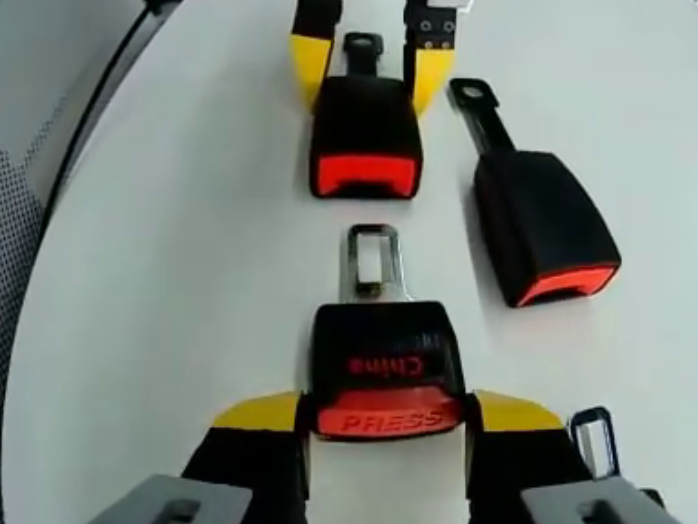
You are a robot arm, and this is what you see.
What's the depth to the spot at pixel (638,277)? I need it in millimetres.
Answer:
I'd say 164 mm.
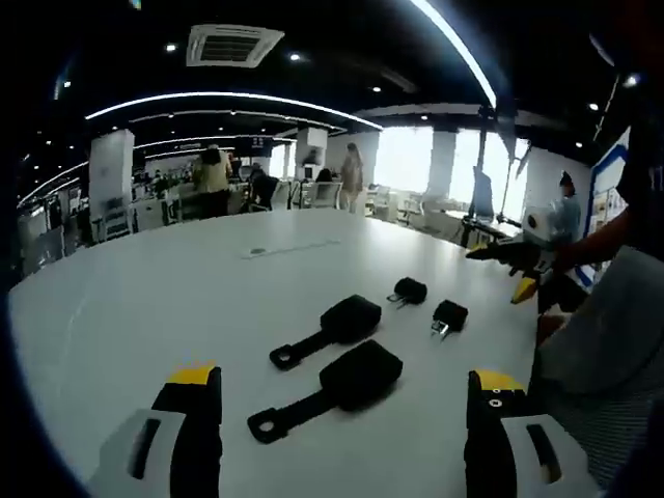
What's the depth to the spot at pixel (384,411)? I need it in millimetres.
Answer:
I'd say 167 mm.
